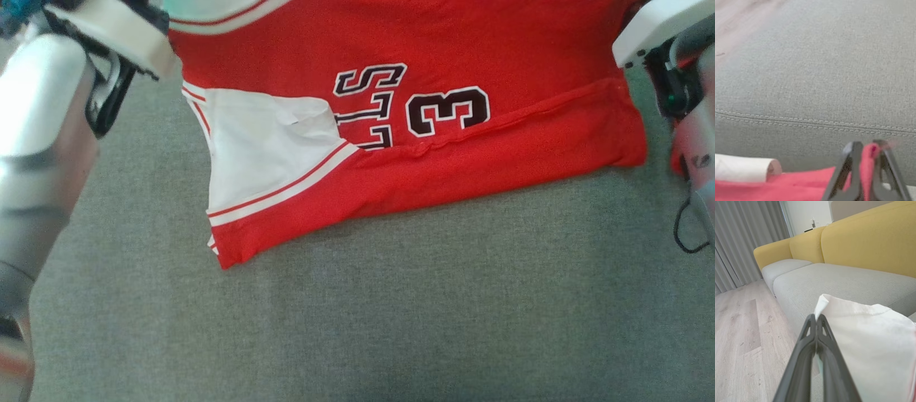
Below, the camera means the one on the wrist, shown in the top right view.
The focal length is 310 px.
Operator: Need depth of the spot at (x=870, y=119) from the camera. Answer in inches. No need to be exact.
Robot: about 15 in
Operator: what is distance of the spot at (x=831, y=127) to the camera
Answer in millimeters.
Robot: about 390 mm
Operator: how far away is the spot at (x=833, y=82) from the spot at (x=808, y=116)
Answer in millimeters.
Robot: about 61 mm
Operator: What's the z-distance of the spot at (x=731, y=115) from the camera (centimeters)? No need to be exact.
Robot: about 43 cm
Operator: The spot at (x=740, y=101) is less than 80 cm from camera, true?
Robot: yep
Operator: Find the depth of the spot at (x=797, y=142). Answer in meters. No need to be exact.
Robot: about 0.40 m
